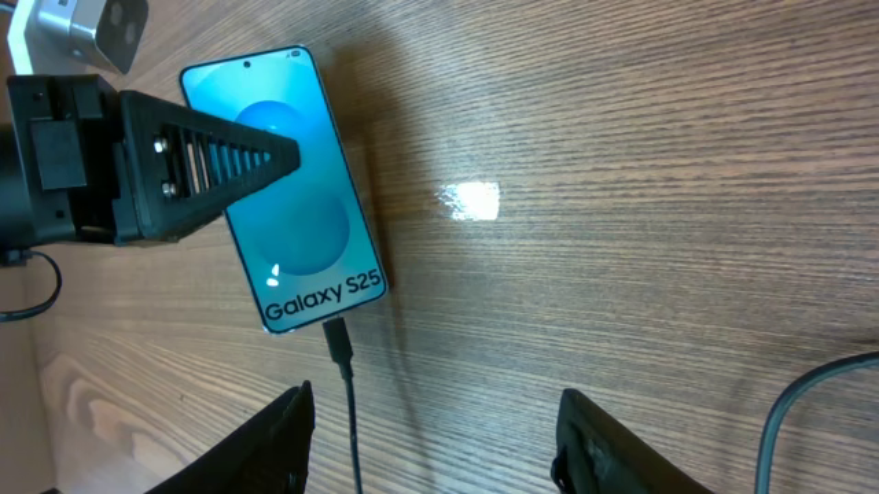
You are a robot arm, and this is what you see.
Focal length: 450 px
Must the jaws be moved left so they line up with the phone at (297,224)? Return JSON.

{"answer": true}

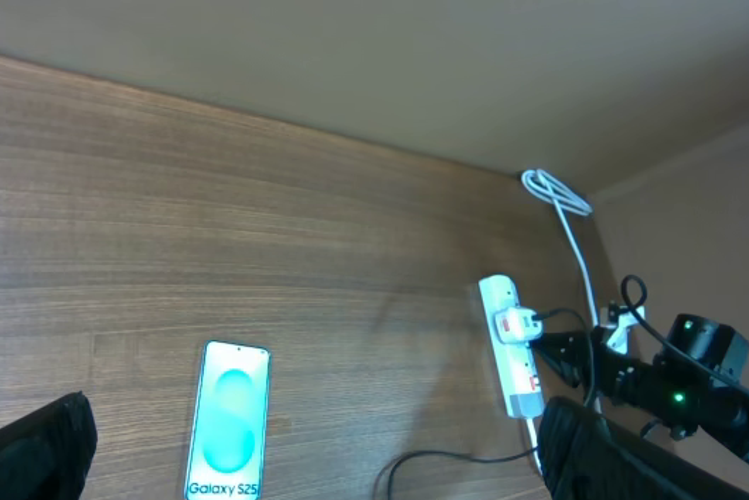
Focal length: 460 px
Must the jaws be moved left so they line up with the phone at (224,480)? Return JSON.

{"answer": true}

